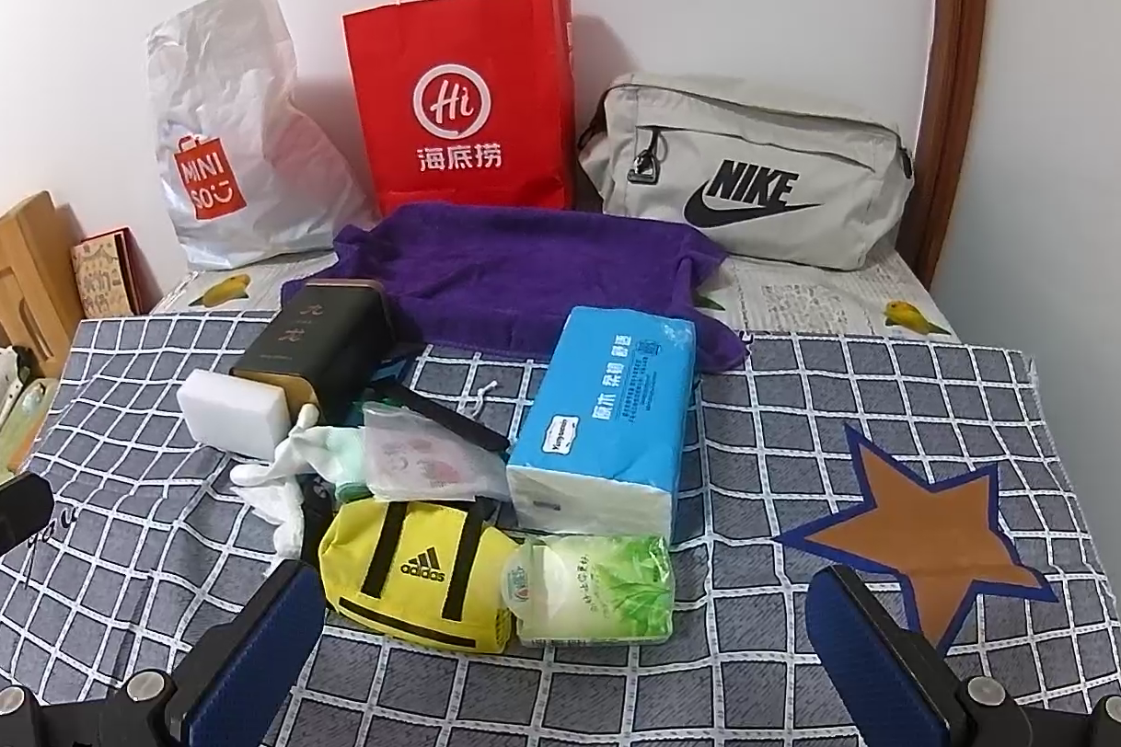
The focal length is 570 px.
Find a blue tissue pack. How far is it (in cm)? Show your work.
Pixel: (597, 452)
Edges: (528, 411), (683, 435)
Size in the image = sqrt((683 - 528)^2 + (435 - 411)^2) = 157 px
Real size ≈ 8.7 cm
Distance from the camera = focal length * real size / size in the image = 570 * 8.7 / 157 = 31.6 cm
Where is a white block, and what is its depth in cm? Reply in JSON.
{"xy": [234, 414], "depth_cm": 34.2}
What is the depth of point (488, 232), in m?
0.596
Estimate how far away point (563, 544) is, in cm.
28.3
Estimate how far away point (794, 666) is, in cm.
23.8
